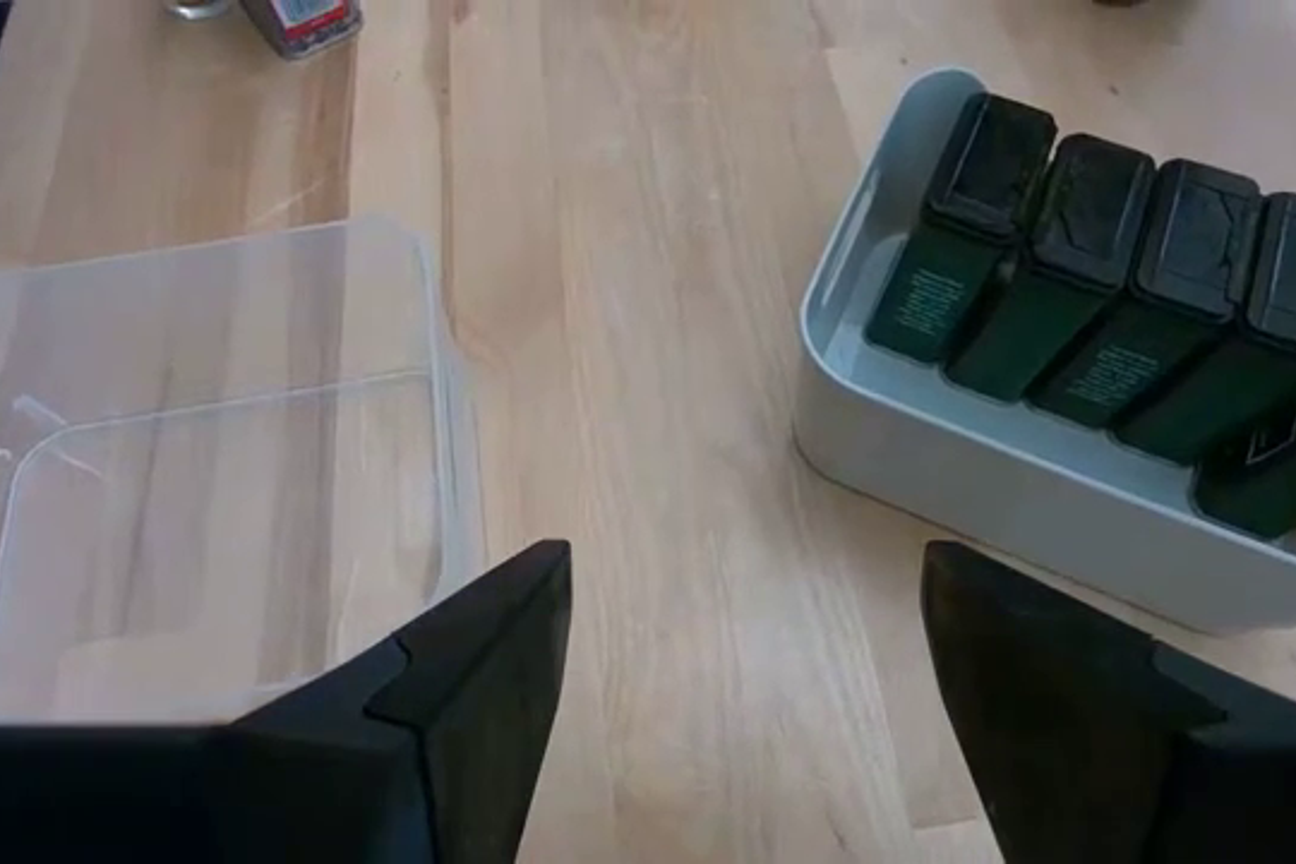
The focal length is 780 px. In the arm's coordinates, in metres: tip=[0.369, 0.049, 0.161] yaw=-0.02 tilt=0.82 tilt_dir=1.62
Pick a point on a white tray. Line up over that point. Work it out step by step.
White tray: pixel (1023, 478)
Where the gripper would land: (742, 712)
Offset right in the picture ≈ 0.082 m
Offset up in the picture ≈ 0.056 m
Picture right, in the arm's axes = (cos(yaw), sin(yaw)) = (cos(-0.02), sin(-0.02)) = (1.000, -0.020)
Picture up, in the arm's axes = (-sin(yaw), cos(yaw)) = (0.020, 1.000)
Move = offset right × picture right + offset up × picture up = 0.082 × (1.000, -0.020) + 0.056 × (0.020, 1.000) = (0.083, 0.054) m
Target = tip + move = (0.369, 0.049) + (0.083, 0.054) = (0.452, 0.103) m
Distance to move = √(0.083² + 0.054²) = 0.099 m
Lined up before moving (within 0.02 m)? 0.099 ≥ 0.02, so no
